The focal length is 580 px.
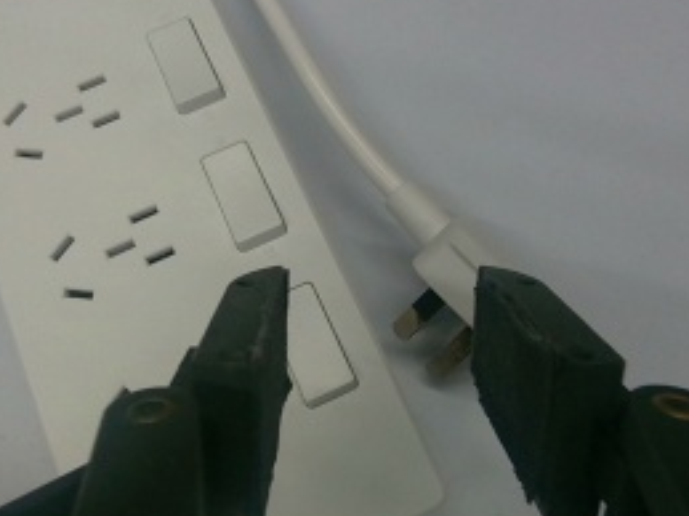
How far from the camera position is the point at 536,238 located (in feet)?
0.581

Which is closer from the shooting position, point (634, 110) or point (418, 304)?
point (418, 304)

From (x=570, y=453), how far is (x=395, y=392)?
7.0 cm

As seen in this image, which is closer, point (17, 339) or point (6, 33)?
point (17, 339)

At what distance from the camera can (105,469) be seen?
2.30 inches

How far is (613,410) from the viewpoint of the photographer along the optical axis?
0.238 feet

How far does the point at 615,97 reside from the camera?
189mm

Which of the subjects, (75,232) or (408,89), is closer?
(75,232)

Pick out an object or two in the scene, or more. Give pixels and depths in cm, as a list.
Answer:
- switch (323, 347): 14.4 cm
- plug (442, 301): 15.3 cm

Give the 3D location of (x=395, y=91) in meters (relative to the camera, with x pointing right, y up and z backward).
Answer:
(0.016, 0.054, -0.191)

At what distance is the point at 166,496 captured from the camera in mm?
55

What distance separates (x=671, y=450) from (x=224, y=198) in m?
0.120

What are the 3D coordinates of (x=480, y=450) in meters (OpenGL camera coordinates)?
(0.038, -0.054, -0.161)

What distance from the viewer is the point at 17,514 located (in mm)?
59

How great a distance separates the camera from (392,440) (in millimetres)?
138

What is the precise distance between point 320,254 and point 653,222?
0.104 meters

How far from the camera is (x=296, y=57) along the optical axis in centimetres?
16.9

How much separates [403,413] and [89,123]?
11.7 cm
